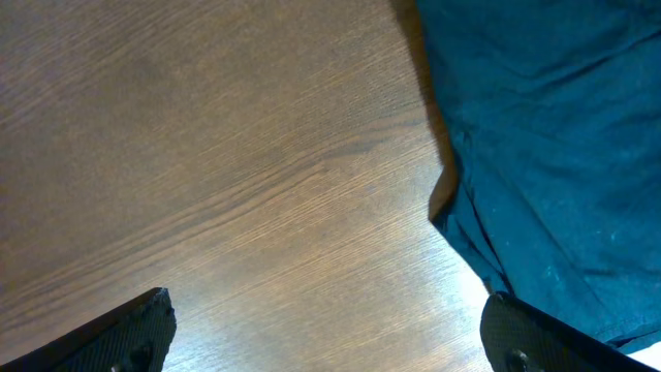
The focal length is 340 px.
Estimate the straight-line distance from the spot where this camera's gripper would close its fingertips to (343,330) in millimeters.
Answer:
280

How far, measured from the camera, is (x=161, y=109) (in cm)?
30.9

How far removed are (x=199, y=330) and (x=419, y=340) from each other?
231mm

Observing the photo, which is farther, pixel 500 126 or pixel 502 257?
pixel 502 257

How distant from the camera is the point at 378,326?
1.140 ft

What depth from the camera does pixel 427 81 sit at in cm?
30.2

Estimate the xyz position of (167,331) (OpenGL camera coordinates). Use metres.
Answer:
(-0.044, -0.041, -0.092)

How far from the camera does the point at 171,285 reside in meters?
0.341

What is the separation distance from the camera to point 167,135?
0.314 m

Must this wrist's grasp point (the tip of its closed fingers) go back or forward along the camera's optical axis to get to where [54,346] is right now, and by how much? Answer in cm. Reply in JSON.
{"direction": "back", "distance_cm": 3.5}

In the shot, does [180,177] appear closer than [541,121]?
No

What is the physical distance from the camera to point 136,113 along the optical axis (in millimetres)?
310

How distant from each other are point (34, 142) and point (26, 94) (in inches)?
1.72

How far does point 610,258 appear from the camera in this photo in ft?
0.987

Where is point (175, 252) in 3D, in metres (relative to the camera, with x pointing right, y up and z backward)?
(-0.153, -0.068, -0.335)

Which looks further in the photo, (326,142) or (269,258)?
(269,258)

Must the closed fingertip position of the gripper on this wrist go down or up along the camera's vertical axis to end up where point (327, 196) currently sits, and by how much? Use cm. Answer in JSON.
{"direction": "up", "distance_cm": 2.3}

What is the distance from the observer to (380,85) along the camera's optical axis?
0.995 ft

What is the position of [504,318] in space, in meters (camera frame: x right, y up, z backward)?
(0.045, -0.034, -0.084)

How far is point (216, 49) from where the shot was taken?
299mm

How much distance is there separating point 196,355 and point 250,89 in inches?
11.16

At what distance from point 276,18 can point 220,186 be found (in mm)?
162

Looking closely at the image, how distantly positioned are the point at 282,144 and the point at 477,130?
17.2 cm

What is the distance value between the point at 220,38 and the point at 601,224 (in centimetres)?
37.7

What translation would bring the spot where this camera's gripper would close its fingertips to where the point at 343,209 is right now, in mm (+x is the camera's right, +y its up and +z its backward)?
(15, 11, -229)
